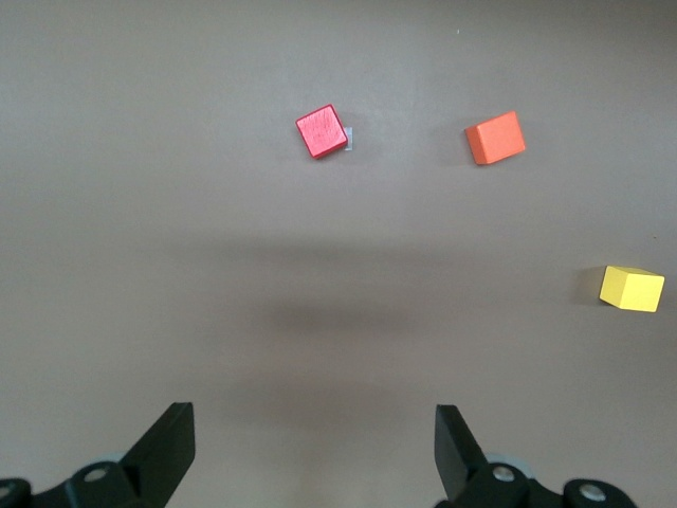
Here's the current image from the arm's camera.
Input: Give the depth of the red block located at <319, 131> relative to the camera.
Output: The depth is 49.4 cm.
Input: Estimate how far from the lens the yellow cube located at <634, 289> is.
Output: About 53.5 cm from the camera.
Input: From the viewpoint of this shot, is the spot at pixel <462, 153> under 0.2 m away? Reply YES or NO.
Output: NO
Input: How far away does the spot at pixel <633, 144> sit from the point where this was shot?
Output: That's 54.3 cm.
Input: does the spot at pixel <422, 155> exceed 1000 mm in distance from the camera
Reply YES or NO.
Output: NO
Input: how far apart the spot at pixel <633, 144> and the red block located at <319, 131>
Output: Around 41.8 cm, point to point.
